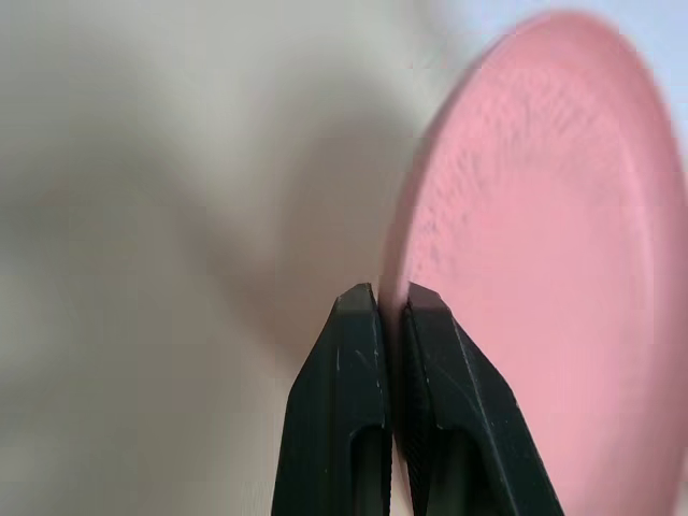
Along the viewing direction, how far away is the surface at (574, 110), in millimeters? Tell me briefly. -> From the viewpoint of this photo, the surface at (574, 110) is 166mm away.
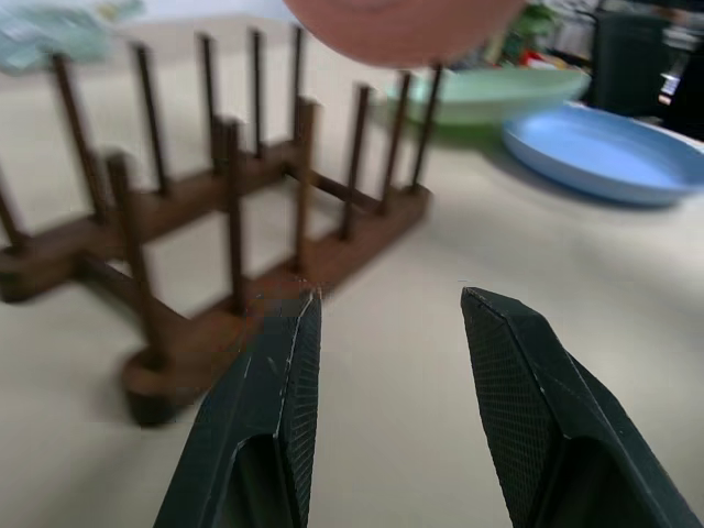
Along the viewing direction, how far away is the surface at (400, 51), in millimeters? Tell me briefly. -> From the viewpoint of this photo, the surface at (400, 51) is 224mm away.
